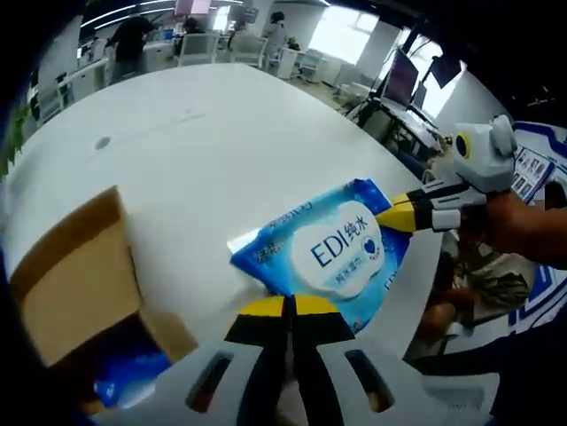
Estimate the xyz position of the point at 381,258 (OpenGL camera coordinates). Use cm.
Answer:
(8.6, -4.4, -15.8)

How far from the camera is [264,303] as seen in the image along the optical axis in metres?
0.10

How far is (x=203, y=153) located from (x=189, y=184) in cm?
7.1

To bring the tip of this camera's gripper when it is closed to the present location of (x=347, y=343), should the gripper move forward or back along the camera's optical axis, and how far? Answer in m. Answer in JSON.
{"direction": "back", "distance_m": 0.066}

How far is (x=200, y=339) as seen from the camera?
0.430 ft

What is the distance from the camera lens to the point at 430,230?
349mm

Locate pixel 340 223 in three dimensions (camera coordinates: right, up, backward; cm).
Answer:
(4.3, -1.0, -15.8)

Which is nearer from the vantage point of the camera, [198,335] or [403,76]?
[198,335]

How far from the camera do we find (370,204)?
0.20 metres

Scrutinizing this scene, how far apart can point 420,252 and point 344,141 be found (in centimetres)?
32.3

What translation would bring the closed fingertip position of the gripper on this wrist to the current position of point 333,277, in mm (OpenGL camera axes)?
(34, 2, -5)

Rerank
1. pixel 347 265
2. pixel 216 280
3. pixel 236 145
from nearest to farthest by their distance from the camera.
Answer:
pixel 347 265
pixel 216 280
pixel 236 145

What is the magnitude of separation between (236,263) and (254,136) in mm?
291

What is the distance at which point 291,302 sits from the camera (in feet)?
0.36

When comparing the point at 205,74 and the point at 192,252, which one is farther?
the point at 205,74

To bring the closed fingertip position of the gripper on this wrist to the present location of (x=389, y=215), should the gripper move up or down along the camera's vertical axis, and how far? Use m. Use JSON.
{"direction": "up", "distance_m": 0.047}

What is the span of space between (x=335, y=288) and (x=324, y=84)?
512.0 centimetres

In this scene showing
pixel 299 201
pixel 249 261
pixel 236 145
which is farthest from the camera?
pixel 236 145

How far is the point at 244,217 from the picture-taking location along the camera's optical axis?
0.745 feet

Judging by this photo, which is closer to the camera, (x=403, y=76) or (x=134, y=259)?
(x=134, y=259)

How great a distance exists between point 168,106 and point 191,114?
0.289 ft

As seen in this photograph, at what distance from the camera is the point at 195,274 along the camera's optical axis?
0.550 ft

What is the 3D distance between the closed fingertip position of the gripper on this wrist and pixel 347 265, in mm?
50

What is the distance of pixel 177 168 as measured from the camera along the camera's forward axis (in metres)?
0.24

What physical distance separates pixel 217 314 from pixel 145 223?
0.14m

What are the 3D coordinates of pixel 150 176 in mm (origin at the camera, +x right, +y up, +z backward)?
(-207, 52, -215)

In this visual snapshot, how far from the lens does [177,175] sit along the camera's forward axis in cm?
23.3
